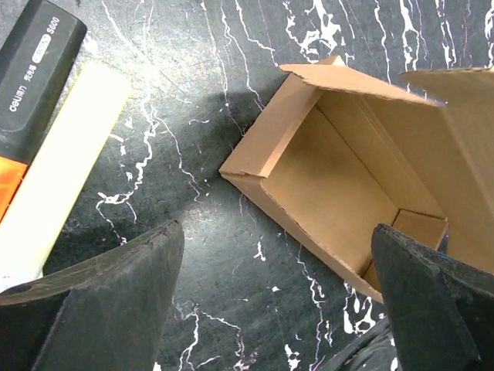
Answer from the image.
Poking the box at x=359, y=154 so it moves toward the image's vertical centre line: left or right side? right
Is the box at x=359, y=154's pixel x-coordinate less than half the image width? no
